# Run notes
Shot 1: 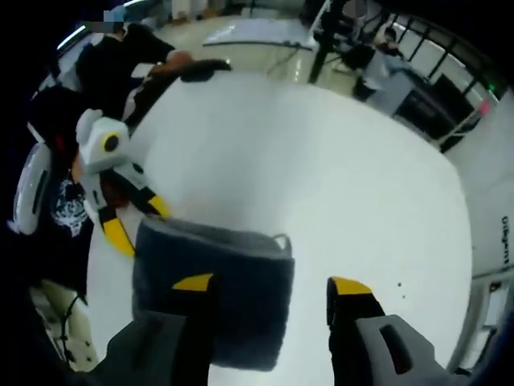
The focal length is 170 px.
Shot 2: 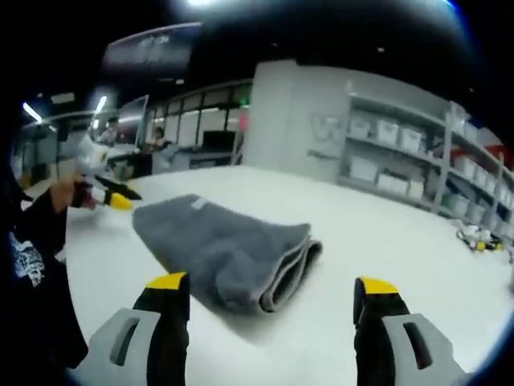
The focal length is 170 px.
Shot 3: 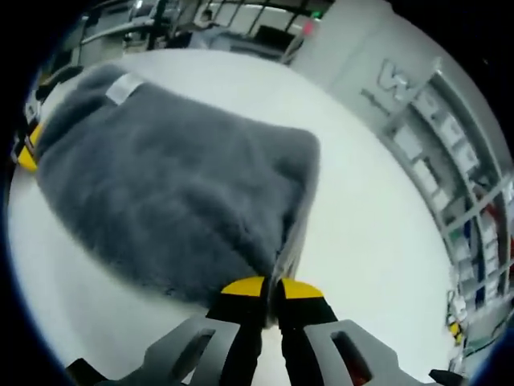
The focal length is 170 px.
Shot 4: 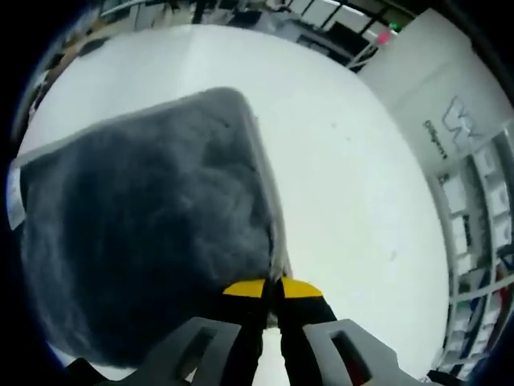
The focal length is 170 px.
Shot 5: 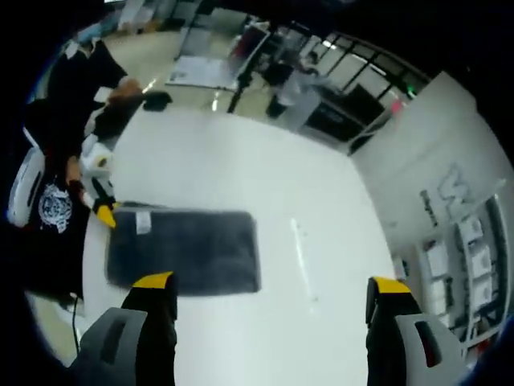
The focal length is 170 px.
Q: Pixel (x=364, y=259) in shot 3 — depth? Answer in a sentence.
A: From where the picture was taken, pixel (x=364, y=259) in shot 3 is about 7.4 in away.
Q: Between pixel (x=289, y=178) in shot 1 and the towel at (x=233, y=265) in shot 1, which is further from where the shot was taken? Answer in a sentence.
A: Given the towel at (x=233, y=265) in shot 1 and pixel (x=289, y=178) in shot 1, the farther one from the lens is pixel (x=289, y=178) in shot 1.
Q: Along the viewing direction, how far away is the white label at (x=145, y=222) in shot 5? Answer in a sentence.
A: The white label at (x=145, y=222) in shot 5 has a depth from the camera of 11.3 in.
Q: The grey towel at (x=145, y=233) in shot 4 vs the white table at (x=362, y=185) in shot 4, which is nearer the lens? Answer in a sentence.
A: For the grey towel at (x=145, y=233) in shot 4 versus the white table at (x=362, y=185) in shot 4, closer to the camera is the grey towel.
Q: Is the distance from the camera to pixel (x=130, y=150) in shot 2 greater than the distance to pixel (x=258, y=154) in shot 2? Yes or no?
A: No.
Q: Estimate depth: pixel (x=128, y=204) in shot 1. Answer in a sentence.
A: Along the camera's viewing axis, pixel (x=128, y=204) in shot 1 is 8.8 in out.
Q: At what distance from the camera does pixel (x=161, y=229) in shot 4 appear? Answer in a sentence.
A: Pixel (x=161, y=229) in shot 4 sits 3.9 in from the camera.
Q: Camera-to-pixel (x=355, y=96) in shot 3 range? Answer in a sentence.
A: Pixel (x=355, y=96) in shot 3 lies at roughly 78.3 in from the camera.
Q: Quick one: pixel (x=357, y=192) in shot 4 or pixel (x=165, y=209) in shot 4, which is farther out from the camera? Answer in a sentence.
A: As for pixel (x=165, y=209) in shot 4 and pixel (x=357, y=192) in shot 4, the farther away is pixel (x=357, y=192) in shot 4.
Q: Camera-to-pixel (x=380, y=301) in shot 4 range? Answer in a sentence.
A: Pixel (x=380, y=301) in shot 4 has a depth from the camera of 6.5 in.
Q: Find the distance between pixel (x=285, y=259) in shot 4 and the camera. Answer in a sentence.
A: Pixel (x=285, y=259) in shot 4 sits 5.1 in from the camera.
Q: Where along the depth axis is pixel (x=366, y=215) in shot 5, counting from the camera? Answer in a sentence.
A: Pixel (x=366, y=215) in shot 5 has a depth from the camera of 30.0 in.
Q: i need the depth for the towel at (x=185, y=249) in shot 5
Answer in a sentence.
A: Along the camera's viewing axis, the towel at (x=185, y=249) in shot 5 is 12.1 in out.
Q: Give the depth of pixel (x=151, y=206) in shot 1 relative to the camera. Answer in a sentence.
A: The distance between the camera and pixel (x=151, y=206) in shot 1 comes out to 8.3 in.
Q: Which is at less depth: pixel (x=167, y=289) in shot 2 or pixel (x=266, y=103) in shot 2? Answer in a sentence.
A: Comparing pixel (x=167, y=289) in shot 2 and pixel (x=266, y=103) in shot 2, the smaller distance from the camera belongs to pixel (x=167, y=289) in shot 2.
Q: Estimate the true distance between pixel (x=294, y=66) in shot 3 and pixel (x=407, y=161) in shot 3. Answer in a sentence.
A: A straight line from pixel (x=294, y=66) in shot 3 to pixel (x=407, y=161) in shot 3 would be 87.8 in long.
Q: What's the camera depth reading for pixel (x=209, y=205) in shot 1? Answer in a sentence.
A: Pixel (x=209, y=205) in shot 1 sits 9.6 in from the camera.
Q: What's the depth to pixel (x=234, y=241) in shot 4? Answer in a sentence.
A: Pixel (x=234, y=241) in shot 4 lies at roughly 4.5 in from the camera.
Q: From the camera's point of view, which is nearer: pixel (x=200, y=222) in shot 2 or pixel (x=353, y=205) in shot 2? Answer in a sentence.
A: Of pixel (x=200, y=222) in shot 2 and pixel (x=353, y=205) in shot 2, nearest the camera position is pixel (x=200, y=222) in shot 2.
